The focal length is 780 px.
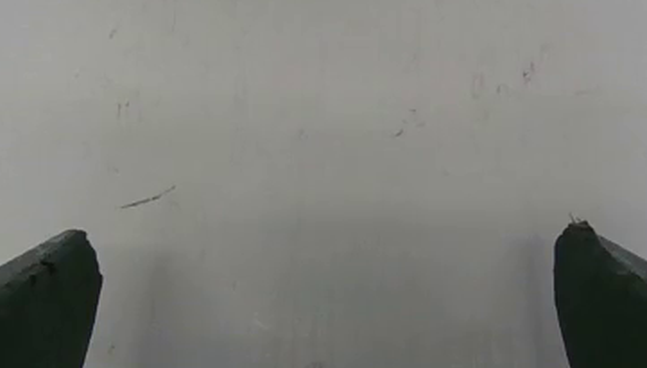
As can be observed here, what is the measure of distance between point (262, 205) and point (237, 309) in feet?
0.079

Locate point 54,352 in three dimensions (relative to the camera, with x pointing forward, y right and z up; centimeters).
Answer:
(12.7, -4.4, -2.7)

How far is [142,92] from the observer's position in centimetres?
18.9

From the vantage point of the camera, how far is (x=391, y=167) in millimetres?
176

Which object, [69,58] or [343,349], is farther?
[69,58]

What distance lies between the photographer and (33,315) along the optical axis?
11.7 cm

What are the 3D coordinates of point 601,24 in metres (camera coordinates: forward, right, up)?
(0.179, 0.065, 0.037)

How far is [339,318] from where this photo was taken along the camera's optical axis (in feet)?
0.554

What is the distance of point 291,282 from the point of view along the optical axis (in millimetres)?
172

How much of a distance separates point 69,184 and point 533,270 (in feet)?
0.358

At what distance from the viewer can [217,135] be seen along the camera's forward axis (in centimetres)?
18.4

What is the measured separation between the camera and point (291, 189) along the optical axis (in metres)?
0.178

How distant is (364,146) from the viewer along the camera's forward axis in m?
0.178

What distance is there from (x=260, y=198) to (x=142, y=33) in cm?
5.4

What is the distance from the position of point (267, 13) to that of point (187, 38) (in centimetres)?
2.1

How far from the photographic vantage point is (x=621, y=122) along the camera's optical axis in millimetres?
172

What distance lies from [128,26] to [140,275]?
6.4cm

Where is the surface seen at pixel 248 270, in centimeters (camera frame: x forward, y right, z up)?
(17.4, -1.7, -1.9)

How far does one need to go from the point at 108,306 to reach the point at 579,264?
0.103 metres

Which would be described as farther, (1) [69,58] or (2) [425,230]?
(1) [69,58]
